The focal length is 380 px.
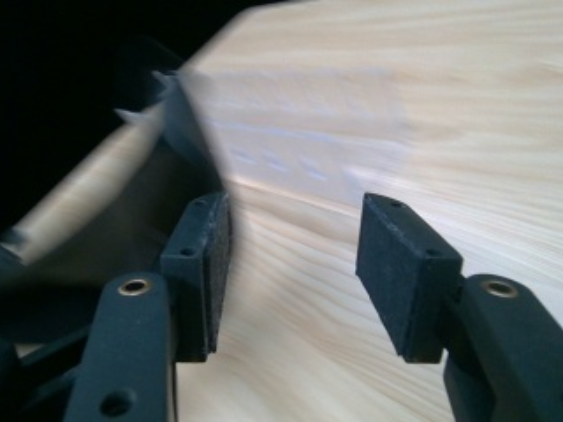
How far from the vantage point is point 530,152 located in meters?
0.242

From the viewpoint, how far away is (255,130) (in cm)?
39.4

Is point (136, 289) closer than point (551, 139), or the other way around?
point (136, 289)

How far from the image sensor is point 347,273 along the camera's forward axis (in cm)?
24.3

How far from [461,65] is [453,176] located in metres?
0.124

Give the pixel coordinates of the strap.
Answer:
[162, 113]

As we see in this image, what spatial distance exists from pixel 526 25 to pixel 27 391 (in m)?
0.397

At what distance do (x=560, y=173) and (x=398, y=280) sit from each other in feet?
0.651

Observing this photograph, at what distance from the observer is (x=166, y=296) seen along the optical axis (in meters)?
0.068

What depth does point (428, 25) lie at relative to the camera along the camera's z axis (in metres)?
0.383

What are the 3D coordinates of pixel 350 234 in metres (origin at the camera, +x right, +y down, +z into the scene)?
(0.046, 0.016, 0.259)

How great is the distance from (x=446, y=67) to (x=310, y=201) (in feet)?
0.548

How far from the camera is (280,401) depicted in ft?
0.691

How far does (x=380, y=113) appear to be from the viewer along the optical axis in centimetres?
32.7

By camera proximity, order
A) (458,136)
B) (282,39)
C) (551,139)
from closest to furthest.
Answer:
(551,139) < (458,136) < (282,39)

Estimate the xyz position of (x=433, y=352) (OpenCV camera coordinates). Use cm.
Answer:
(3.2, 3.0, 8.1)

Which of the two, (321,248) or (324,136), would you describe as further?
(324,136)

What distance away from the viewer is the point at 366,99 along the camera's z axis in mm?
349
